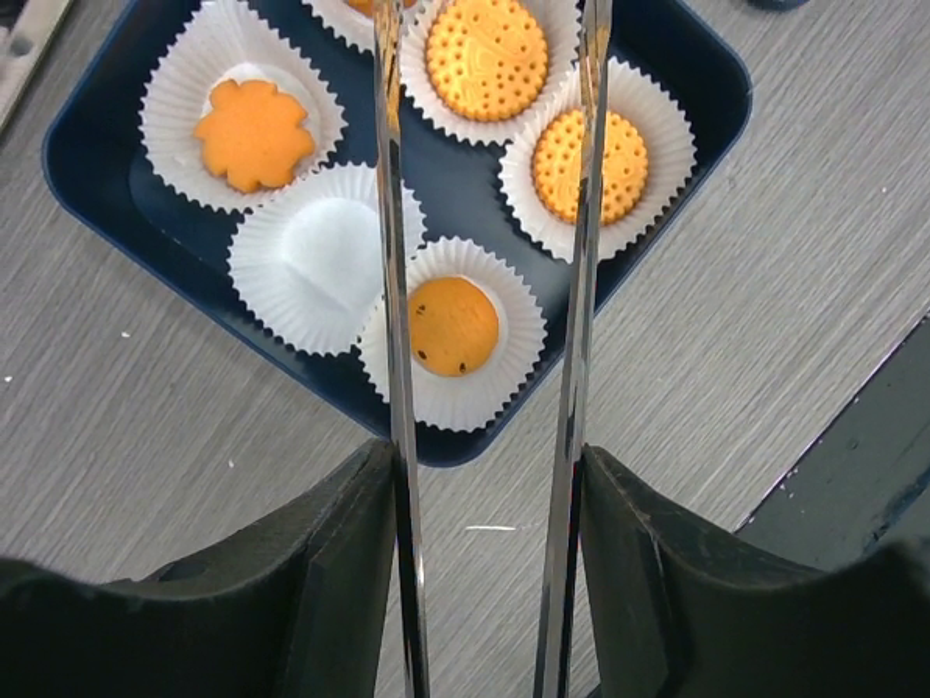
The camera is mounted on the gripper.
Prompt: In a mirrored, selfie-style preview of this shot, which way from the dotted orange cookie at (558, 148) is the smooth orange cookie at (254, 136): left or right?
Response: right

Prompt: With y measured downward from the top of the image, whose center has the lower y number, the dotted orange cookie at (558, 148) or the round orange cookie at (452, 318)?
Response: the dotted orange cookie

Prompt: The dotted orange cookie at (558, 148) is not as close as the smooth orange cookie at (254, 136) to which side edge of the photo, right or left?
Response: left

